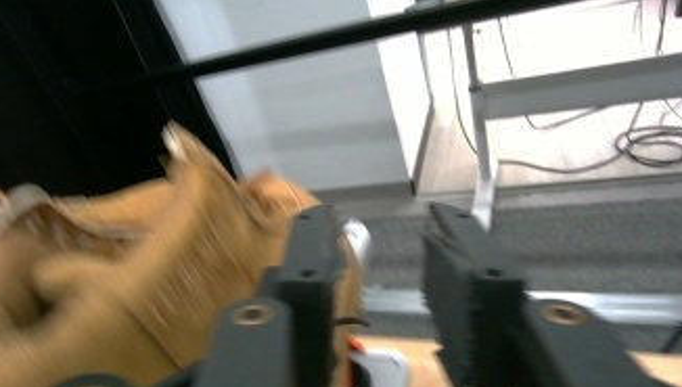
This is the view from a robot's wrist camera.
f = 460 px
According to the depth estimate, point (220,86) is 1.74 m from the camera.
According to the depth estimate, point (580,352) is 0.06 m from the camera.
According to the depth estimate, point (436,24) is 0.89 m from the camera.
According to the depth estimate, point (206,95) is 1.77 m from the camera.
